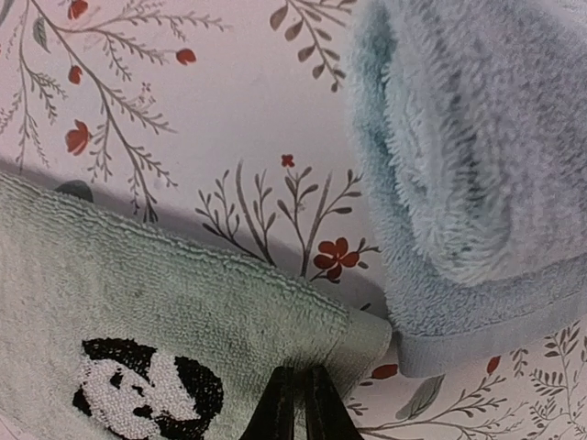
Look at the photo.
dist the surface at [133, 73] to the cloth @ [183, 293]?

0.073 metres

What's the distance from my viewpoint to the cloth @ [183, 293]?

0.089 metres

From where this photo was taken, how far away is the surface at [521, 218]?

0.044 metres

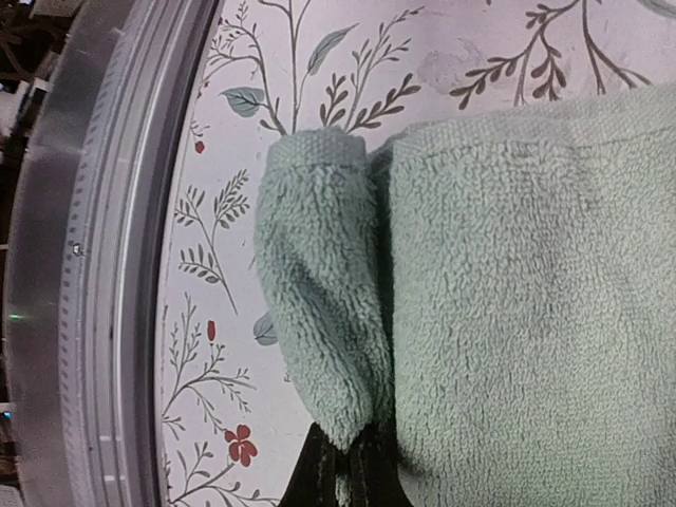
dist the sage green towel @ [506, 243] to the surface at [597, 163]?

0.031 metres

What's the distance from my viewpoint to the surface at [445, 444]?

0.076 metres

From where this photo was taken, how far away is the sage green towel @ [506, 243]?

0.072 metres

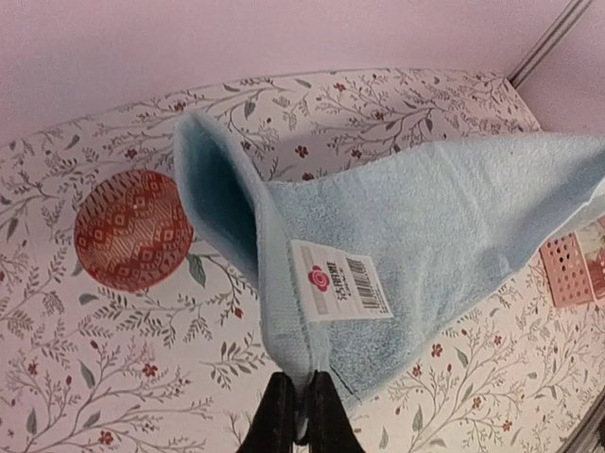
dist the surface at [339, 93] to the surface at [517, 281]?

0.386 metres

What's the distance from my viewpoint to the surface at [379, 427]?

0.286 metres

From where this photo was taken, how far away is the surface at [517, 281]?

0.393 metres

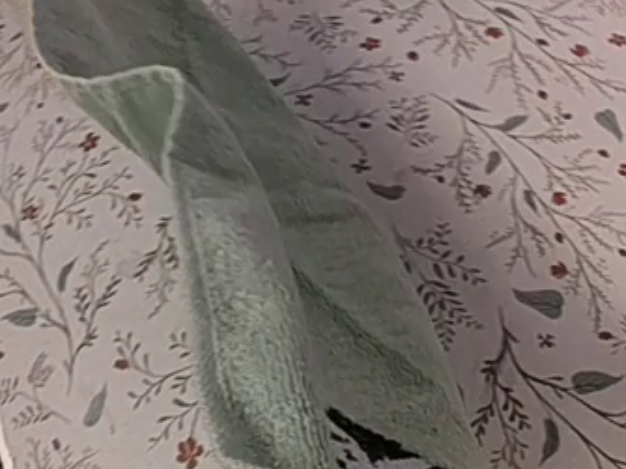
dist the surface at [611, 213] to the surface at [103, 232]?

0.363 metres

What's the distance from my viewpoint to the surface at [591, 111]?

0.444 metres

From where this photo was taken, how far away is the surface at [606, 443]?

0.322 metres

